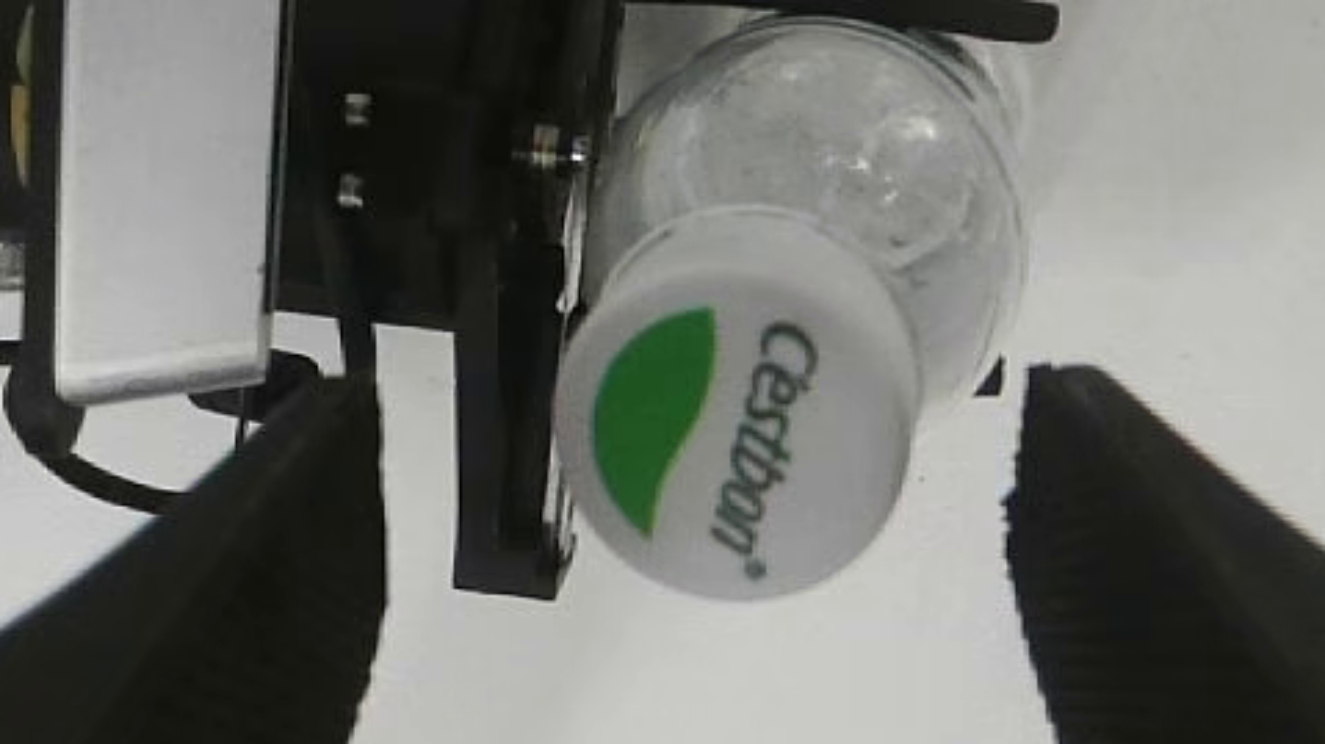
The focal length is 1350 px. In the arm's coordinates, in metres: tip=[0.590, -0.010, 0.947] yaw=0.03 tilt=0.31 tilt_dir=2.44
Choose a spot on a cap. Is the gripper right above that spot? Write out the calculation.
Cap: pixel (737, 410)
Spot straight below the gripper: (701, 474)
Error right in the image ≈ 0.004 m
Error up in the image ≈ 0.010 m
Image right, in the arm's axes = (cos(yaw), sin(yaw)) = (cos(0.03), sin(0.03)) = (1.000, 0.030)
Image up, in the arm's axes = (-sin(yaw), cos(yaw)) = (-0.030, 1.000)
Move = error right × image right + error up × image up = 0.004 × (1.000, 0.030) + 0.010 × (-0.030, 1.000) = (0.004, 0.010) m
New position = tip + move = (0.590, -0.010) + (0.004, 0.010) = (0.594, 0.000) m
Length of the move = √(0.004² + 0.010²) = 0.011 m
Lined up (within 0.02 m)? 0.011 < 0.02, so yes
